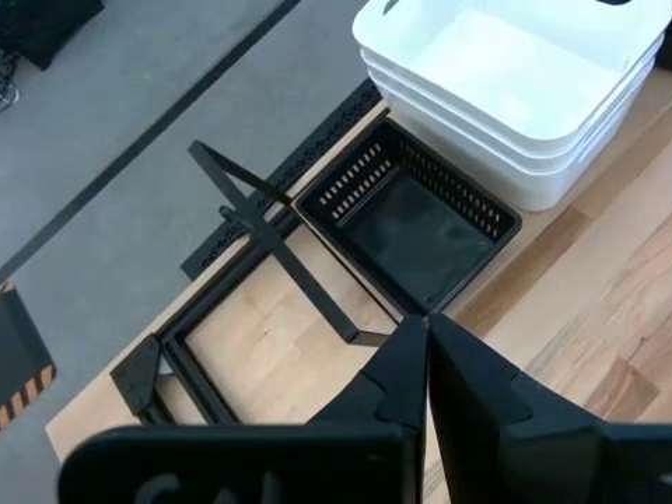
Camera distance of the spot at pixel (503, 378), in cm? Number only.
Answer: 6.9
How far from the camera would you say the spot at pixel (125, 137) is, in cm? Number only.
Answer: 196.5
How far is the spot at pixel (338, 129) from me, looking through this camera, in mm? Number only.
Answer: 872
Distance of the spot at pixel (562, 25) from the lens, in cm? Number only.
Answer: 35.5
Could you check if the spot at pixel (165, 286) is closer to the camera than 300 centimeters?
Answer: Yes
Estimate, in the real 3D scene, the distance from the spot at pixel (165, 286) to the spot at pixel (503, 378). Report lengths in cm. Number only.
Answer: 167.2
